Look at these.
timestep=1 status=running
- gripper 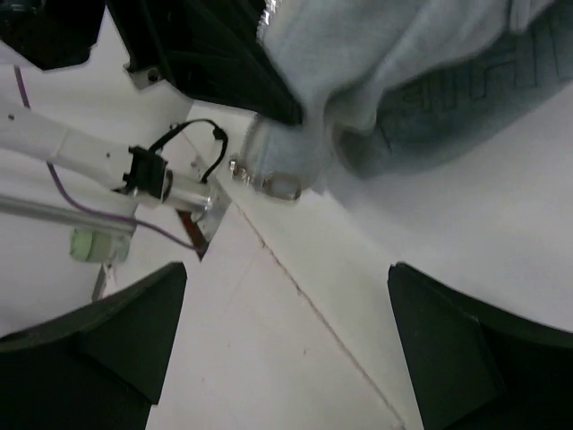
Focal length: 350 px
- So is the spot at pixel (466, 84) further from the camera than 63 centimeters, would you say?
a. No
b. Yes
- a
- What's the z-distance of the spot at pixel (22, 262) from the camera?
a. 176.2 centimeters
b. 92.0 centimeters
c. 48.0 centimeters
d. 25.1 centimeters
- b
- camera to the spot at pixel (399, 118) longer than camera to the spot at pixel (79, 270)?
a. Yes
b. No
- b
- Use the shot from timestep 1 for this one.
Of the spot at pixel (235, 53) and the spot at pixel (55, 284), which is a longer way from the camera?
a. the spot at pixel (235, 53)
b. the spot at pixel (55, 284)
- b
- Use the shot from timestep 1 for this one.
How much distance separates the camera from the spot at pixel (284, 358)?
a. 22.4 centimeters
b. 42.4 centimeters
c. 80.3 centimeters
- b
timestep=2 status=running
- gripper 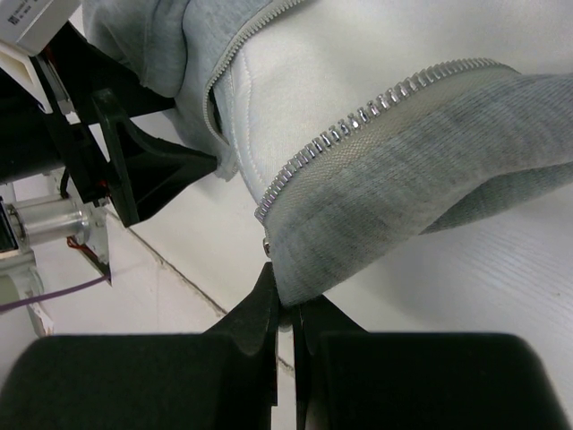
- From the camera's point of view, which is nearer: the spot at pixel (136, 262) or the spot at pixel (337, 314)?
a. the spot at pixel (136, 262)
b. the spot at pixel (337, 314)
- b
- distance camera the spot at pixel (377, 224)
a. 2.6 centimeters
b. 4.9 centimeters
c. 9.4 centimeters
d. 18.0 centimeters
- c
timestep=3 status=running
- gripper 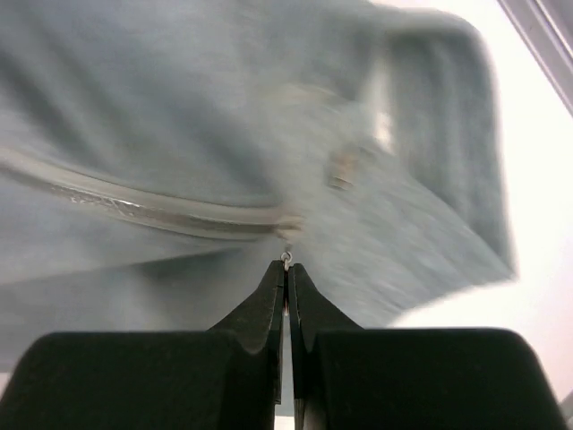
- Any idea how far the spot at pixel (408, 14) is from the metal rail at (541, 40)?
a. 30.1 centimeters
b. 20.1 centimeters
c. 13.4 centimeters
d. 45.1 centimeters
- c
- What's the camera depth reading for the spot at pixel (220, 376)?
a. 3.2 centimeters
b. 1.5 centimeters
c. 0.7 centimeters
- a
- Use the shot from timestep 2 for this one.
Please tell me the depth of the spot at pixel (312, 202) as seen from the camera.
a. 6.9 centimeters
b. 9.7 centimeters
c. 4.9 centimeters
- b
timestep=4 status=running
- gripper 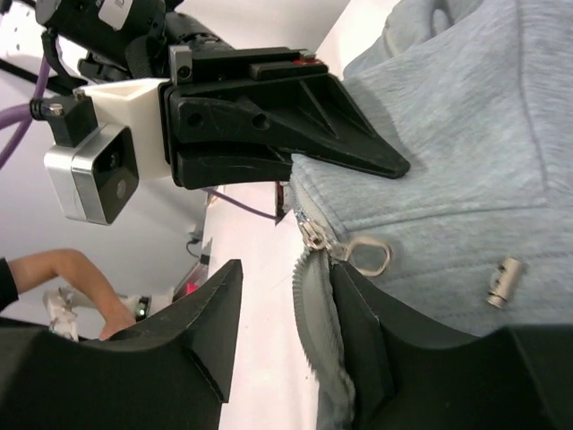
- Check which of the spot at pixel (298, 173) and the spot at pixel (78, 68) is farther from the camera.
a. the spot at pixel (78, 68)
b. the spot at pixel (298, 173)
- a
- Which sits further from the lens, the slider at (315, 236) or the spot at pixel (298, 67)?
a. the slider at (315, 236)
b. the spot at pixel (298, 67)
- b
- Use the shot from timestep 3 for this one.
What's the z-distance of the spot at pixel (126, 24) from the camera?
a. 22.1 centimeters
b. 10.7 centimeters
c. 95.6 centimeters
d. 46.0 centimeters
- a
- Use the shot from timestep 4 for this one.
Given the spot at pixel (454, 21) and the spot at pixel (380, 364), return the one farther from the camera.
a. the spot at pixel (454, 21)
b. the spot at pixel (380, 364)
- a
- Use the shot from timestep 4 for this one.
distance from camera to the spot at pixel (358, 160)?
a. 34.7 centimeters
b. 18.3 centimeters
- b
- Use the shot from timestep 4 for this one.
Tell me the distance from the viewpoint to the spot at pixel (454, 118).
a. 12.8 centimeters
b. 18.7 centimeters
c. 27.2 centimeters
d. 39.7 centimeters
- b
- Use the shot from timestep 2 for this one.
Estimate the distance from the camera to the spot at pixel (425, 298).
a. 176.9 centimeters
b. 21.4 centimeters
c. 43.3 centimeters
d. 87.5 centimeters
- b
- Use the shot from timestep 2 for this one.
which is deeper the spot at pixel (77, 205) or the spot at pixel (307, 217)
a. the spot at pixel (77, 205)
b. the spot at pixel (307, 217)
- a
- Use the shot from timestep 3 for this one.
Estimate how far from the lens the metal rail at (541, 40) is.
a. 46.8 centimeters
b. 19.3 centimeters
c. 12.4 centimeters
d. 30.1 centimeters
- d
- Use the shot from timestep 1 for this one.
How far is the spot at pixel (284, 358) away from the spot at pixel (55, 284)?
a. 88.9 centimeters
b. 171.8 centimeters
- a
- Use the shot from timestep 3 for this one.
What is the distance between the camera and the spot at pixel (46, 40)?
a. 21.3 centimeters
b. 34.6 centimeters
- a
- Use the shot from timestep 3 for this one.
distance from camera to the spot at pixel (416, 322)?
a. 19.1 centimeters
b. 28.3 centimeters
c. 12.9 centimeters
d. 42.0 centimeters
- b
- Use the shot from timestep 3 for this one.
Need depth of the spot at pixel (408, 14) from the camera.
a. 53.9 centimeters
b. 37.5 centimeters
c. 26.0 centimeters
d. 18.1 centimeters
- c
